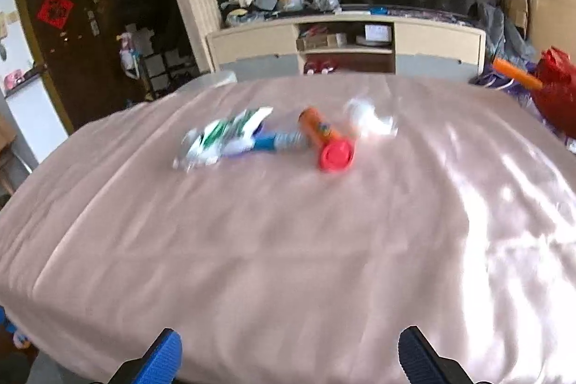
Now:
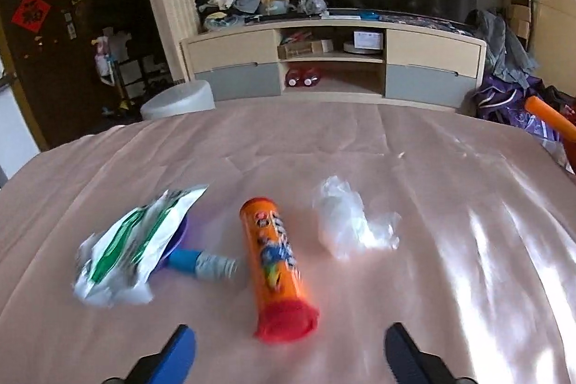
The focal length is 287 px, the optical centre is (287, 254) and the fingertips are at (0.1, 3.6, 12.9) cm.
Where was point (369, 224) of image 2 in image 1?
[379, 118]
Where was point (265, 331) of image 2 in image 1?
[323, 156]
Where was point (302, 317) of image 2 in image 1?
[345, 147]
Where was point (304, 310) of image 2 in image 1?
[346, 143]
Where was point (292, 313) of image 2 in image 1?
[339, 143]
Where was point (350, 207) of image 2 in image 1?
[366, 108]
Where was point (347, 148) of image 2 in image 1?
[362, 95]
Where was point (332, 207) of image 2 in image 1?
[356, 108]
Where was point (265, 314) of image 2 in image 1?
[323, 146]
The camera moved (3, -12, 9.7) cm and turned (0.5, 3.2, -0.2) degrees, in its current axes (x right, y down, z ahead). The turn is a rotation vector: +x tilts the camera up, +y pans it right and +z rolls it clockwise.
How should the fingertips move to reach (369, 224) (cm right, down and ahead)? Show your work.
In image 1: (379, 118)
Lens distortion: too large to triangulate
Depth by eye ≈ 17.2 cm
Right of the camera ≈ 5.1 cm
Down from the camera ≈ -1.8 cm
Offset = (right, down, depth) − fingertips = (5.1, -1.8, 17.2) − (0.1, 3.6, 12.9) = (5.0, -5.4, 4.3) cm
Between the fingers? no
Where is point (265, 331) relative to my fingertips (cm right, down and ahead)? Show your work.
In image 1: (323, 156)
Lens distortion: small
With the camera's turn undone = (323, 156) rotated by (-0.5, -3.2, 0.2) degrees = (307, 159)
Disparity in y = 159 − 331 = -172 px
Pixels from centre = 159 − 254 = -95 px
Depth = (focal length × move down − pixels from centre × move ahead) / disparity = (287 × (-12) − (-95) × 9.7) / (-172) = (-3444 − (-921.5)) / (-172) = -2522.5 / (-172) = 14.7 cm
Right of the camera = (x − centre x) × depth / focal length = (265 − 287) × 14.7 / 287 = -1.1 cm
Down from the camera = (y − centre y) × depth / focal length = (331 − 254) × 14.7 / 287 = 3.9 cm
Offset = (right, down, depth) − fingertips = (-1.1, 3.9, 14.7) − (0.1, 3.6, 12.9) = (-1.2, 0.3, 1.8) cm
Between the fingers? no
